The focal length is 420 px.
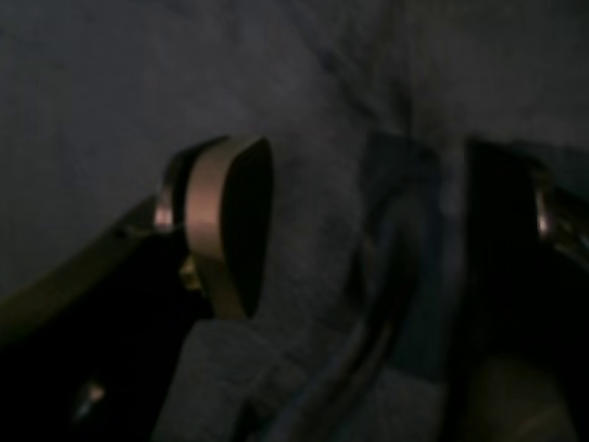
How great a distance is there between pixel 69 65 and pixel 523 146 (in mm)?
231

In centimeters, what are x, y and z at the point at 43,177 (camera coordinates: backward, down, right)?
(-27.7, -2.7, -14.6)

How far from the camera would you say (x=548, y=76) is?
0.110 meters

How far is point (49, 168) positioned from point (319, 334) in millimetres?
194

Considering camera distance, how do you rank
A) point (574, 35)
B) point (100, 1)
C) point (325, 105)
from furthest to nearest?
point (100, 1)
point (325, 105)
point (574, 35)

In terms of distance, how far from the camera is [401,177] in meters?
0.145

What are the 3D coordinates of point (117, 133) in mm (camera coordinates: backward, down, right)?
(-230, -45, -88)

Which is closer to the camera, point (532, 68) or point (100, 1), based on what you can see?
point (532, 68)

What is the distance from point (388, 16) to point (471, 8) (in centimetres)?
2.8

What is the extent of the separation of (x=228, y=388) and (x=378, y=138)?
0.150 m

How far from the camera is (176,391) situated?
0.248m

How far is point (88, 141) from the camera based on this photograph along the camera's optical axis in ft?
0.803

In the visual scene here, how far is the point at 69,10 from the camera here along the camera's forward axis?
9.09 inches

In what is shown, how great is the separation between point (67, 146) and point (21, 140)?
1.84 inches

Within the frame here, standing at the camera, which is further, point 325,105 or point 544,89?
point 325,105

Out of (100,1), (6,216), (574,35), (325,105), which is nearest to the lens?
(574,35)

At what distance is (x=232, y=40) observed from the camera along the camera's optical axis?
175mm

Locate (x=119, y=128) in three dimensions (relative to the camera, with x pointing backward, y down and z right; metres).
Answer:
(-0.228, -0.047, -0.087)

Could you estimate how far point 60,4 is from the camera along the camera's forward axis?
0.234m

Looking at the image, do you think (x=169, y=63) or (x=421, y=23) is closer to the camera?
(x=421, y=23)

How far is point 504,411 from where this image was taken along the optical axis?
0.456ft

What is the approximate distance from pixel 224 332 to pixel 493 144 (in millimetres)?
155

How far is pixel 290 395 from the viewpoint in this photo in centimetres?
19.9
